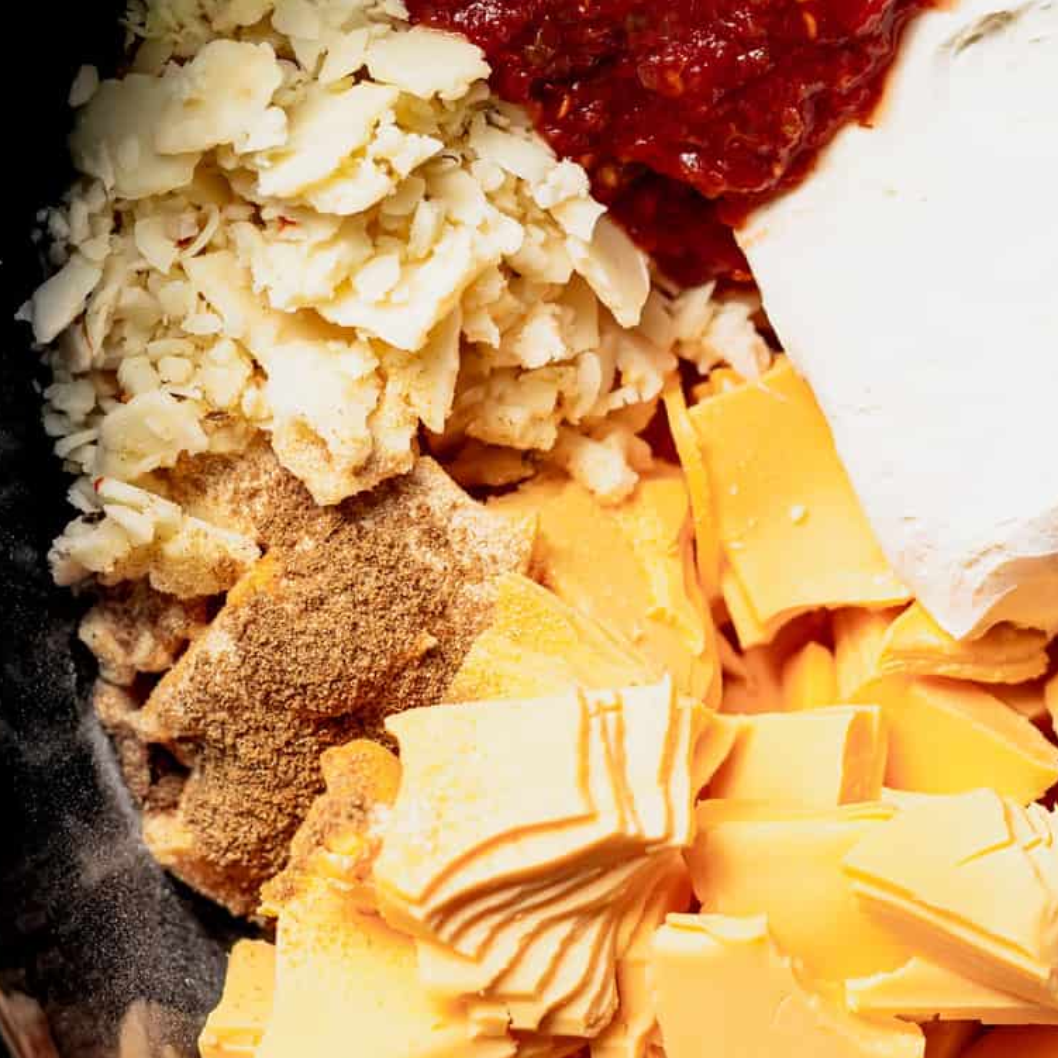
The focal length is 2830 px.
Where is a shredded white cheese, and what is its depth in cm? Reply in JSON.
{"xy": [324, 248], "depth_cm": 37.0}
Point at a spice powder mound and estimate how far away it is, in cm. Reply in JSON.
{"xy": [314, 661], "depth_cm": 37.7}
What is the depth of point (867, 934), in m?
0.368
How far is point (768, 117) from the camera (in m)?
0.370
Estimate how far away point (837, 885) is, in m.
0.367
